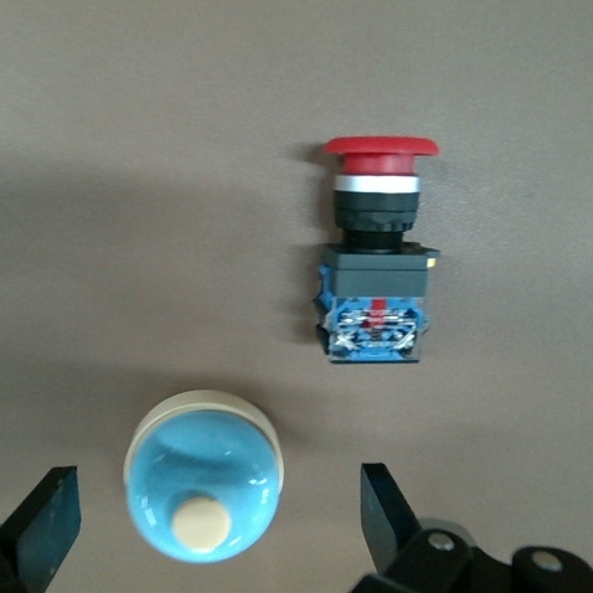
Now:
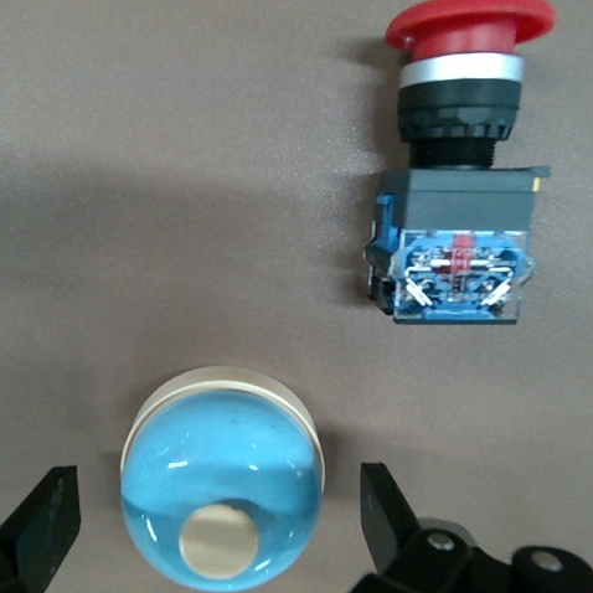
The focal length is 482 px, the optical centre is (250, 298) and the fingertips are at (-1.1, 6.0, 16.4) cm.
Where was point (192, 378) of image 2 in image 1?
[181, 401]
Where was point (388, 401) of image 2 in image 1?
[331, 415]
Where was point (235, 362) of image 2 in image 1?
[212, 384]
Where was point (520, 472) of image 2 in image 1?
[436, 468]
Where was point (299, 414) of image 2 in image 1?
[263, 428]
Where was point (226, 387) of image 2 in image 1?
[206, 408]
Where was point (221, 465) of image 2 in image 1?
[203, 468]
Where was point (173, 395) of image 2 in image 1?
[166, 414]
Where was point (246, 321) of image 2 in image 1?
[221, 353]
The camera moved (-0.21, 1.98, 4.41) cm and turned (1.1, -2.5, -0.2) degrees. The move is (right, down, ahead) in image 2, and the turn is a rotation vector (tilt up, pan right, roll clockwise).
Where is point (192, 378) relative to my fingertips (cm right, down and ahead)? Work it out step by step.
In image 1: (181, 401)
Lens distortion: small
With the camera's turn undone = (181, 401) rotated by (-1.1, 2.5, 0.2) degrees = (202, 410)
Shift in y = 410 - 378 = 32 px
Pixels from centre = 410 - 298 = 112 px
Depth = (focal length * move down - pixels from centre * move ahead) / shift = (482 * 1.98 - 112 * 4.41) / 32 = (954.36 - 493.92) / 32 = 460.44 / 32 = 14.4 cm
Right of the camera = (x - centre x) * depth / focal length = (192 - 250) * 14.4 / 482 = -1.7 cm
Down from the camera = (y - centre y) * depth / focal length = (378 - 298) * 14.4 / 482 = 2.4 cm
From the fingertips = (right, down, depth) - fingertips = (-1.7, 2.4, 14.4) - (-1.1, 6.0, 16.4) = (-0.6, -3.6, -2.0) cm
Between the fingers? no
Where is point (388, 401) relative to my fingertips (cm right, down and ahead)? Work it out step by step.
In image 1: (331, 415)
Lens distortion: small
With the camera's turn undone = (331, 415) rotated by (-1.1, 2.5, 0.2) degrees = (353, 426)
Shift in x = 353 - 388 = -35 px
Pixels from centre = 353 - 250 = 103 px
Depth = (focal length * move right - pixels from centre * move ahead) / shift = (482 * (-0.21) - 103 * 4.41) / (-35) = (-101.22 - 454.23) / (-35) = -555.45 / (-35) = 15.9 cm
Right of the camera = (x - centre x) * depth / focal length = (388 - 250) * 15.9 / 482 = 4.6 cm
Down from the camera = (y - centre y) * depth / focal length = (401 - 298) * 15.9 / 482 = 3.4 cm
From the fingertips = (right, down, depth) - fingertips = (4.6, 3.4, 15.9) - (-1.1, 6.0, 16.4) = (5.7, -2.6, -0.5) cm
Between the fingers? no
